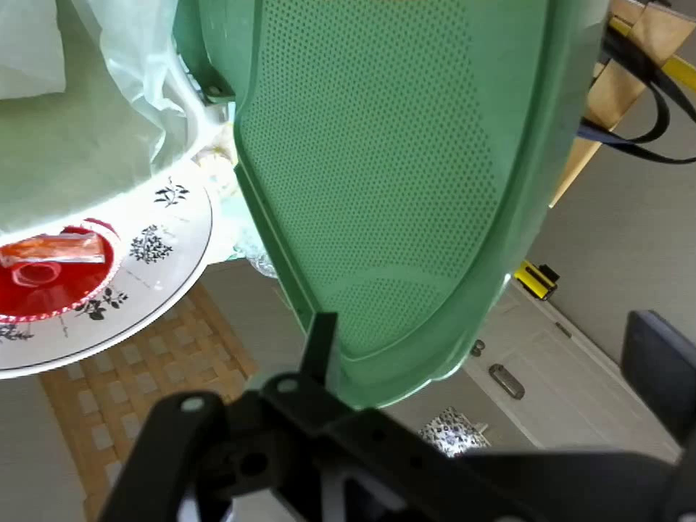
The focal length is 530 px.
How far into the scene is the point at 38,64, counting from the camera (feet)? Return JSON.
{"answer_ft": 1.1}
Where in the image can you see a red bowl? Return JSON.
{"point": [72, 280]}
